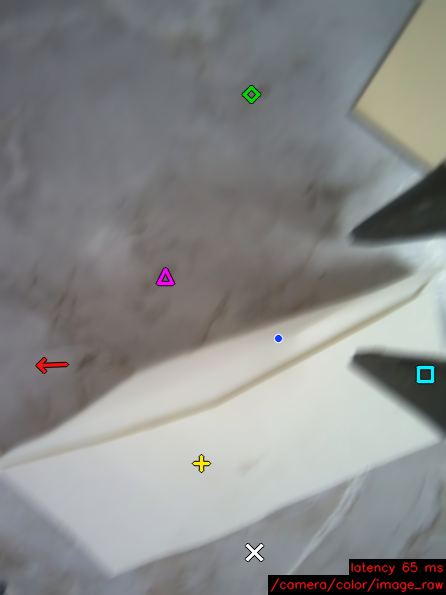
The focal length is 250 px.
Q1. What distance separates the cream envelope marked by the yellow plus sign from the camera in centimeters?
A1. I'd say 13.9 cm.

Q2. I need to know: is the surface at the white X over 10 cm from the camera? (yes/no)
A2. yes

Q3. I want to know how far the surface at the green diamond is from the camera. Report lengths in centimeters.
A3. It's about 8.5 cm away.

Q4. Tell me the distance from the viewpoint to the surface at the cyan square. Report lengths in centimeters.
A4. 7.2 cm.

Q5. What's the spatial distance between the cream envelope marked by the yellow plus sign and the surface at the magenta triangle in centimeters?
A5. They're about 10.8 cm apart.

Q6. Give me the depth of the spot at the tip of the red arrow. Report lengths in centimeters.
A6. The depth is 10.9 cm.

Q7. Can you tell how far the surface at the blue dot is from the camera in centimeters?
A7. The camera is 11.7 cm from the surface at the blue dot.

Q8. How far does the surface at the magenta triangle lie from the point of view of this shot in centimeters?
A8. Around 10.2 cm.

